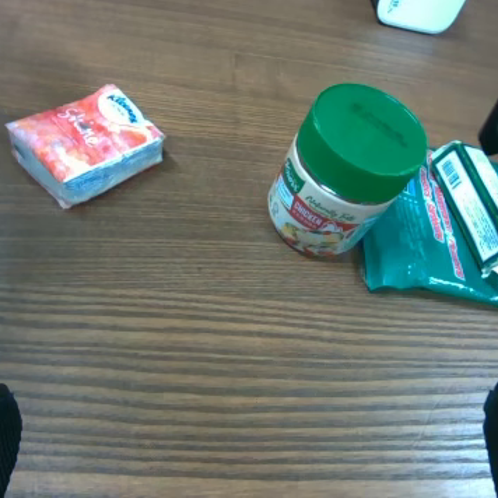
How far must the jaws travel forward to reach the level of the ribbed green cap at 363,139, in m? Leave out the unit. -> 0.160
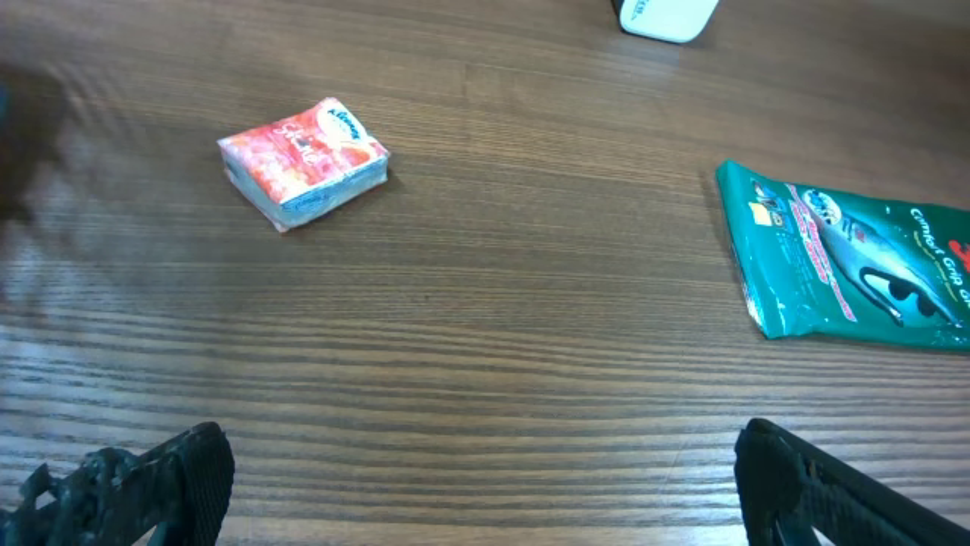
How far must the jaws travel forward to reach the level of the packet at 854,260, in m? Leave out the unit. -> 0.249
